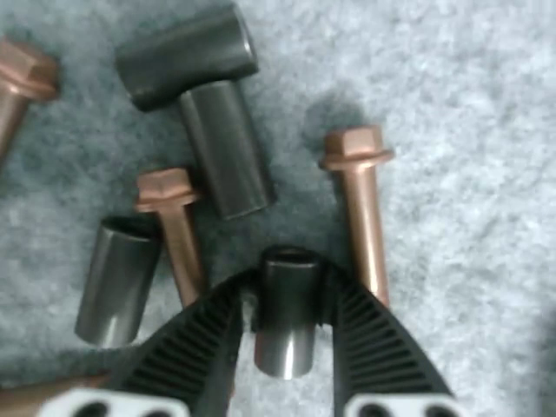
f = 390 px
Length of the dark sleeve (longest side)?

3.6 cm

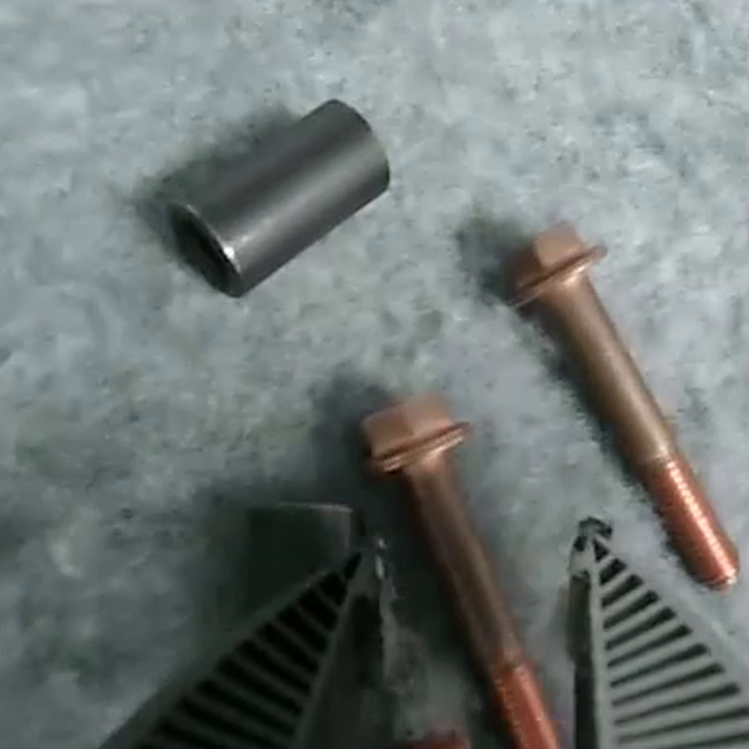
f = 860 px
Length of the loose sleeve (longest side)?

3.7 cm

